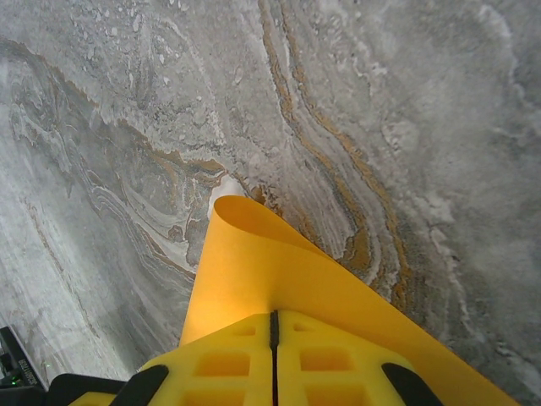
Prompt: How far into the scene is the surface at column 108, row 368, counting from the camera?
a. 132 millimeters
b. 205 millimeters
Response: b.

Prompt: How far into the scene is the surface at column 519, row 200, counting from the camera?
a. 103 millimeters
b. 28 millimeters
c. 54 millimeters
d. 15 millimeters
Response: c.

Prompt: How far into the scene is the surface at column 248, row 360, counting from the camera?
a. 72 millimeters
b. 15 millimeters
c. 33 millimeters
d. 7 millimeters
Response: a.

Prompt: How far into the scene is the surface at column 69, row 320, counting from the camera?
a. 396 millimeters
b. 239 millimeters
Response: b.

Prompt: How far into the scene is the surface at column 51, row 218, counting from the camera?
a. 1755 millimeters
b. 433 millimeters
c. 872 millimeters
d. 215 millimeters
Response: d.

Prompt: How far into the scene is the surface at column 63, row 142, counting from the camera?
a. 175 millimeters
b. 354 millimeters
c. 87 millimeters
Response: a.

